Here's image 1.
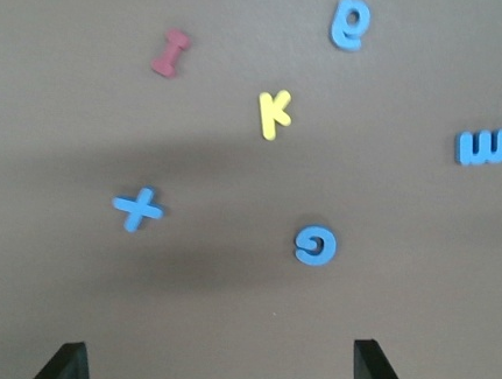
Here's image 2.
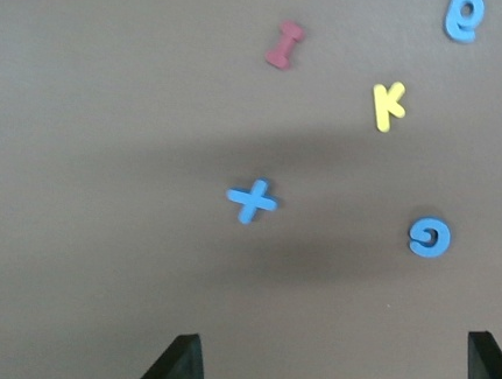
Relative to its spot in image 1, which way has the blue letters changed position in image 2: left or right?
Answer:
Right.
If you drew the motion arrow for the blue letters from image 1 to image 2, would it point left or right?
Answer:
Right.
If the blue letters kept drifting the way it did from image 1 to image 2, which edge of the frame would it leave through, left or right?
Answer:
Right.
